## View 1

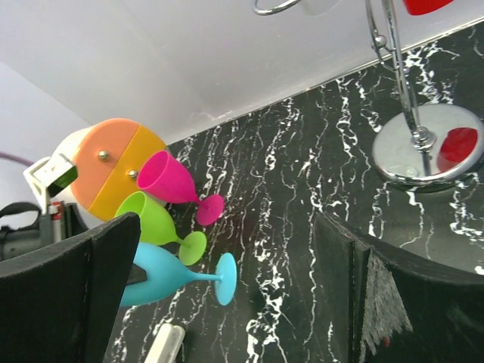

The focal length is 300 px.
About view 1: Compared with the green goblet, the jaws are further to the right in the image.
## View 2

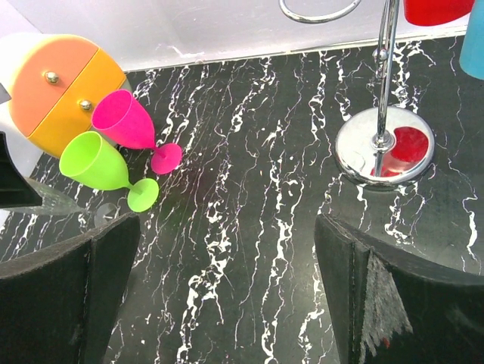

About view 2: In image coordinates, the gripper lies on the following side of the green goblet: right.
